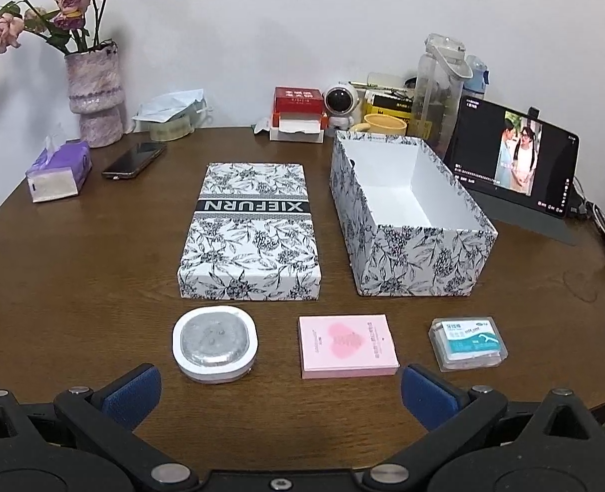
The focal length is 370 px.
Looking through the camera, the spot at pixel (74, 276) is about 42.7 cm away.
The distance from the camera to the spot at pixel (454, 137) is 70.3 cm.
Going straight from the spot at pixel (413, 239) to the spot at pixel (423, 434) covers 20.0 cm.
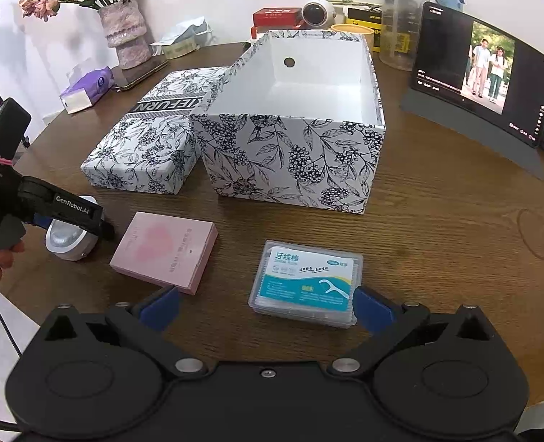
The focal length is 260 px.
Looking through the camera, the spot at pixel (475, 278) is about 20.0 cm away.
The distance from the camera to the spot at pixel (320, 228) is 25.0 cm.
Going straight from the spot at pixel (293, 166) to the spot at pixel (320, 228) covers 6.5 cm.
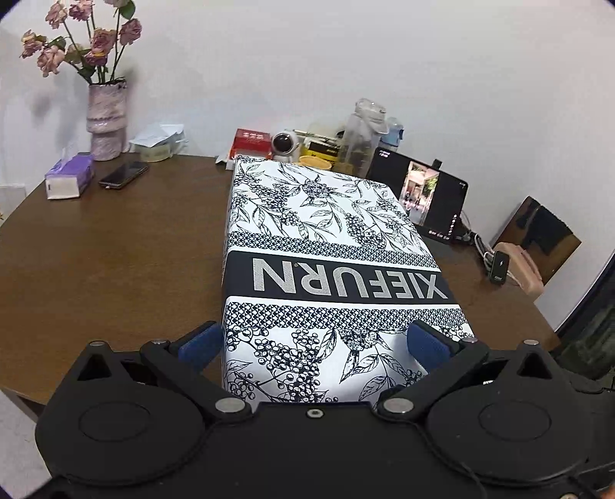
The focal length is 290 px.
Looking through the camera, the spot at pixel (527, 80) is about 69.8 cm away.
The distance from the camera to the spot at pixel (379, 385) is 13.1 cm.
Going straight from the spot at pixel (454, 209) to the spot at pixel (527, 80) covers 66.4 cm.
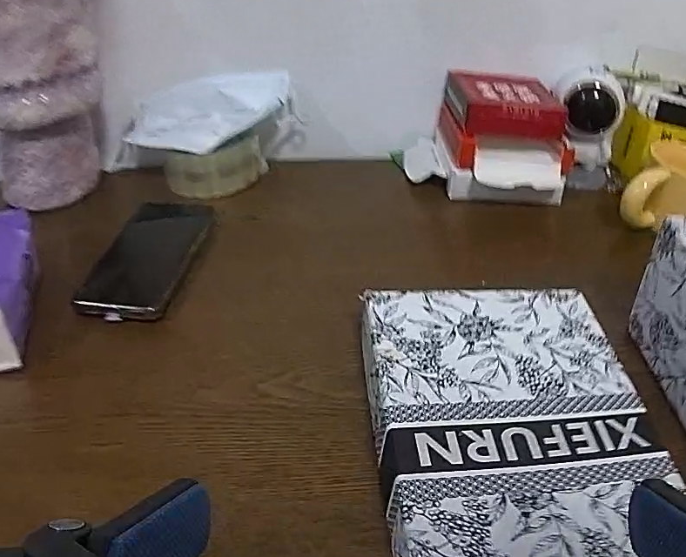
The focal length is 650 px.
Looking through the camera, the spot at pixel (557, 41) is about 67.0 cm away.
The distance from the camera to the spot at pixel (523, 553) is 29.8 cm.
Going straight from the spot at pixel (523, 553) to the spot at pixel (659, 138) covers 52.4 cm.
